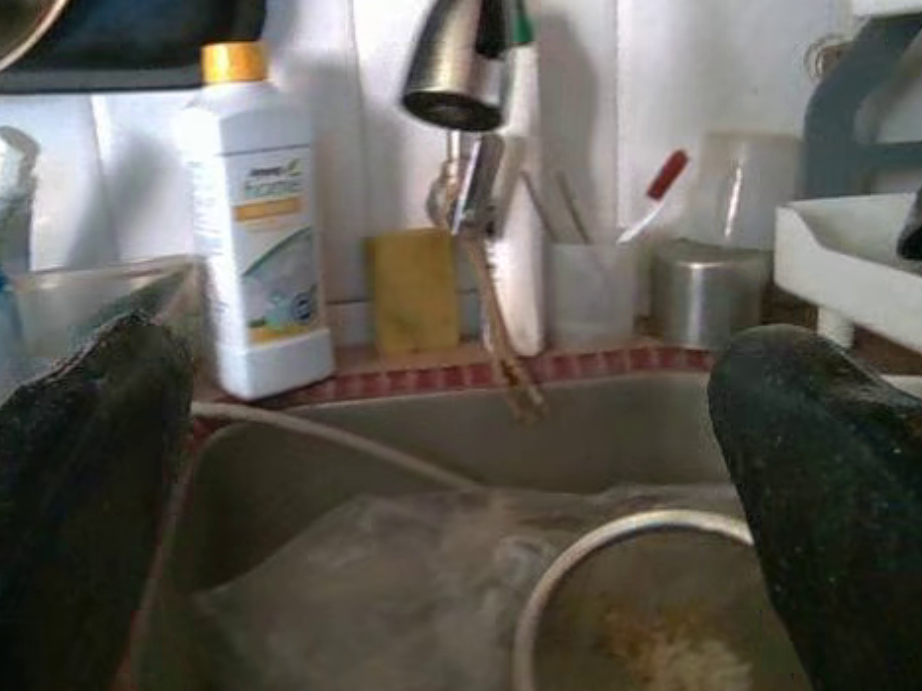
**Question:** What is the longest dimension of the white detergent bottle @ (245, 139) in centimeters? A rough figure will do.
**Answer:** roughly 22cm

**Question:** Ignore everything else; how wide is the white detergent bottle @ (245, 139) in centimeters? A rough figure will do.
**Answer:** roughly 8cm

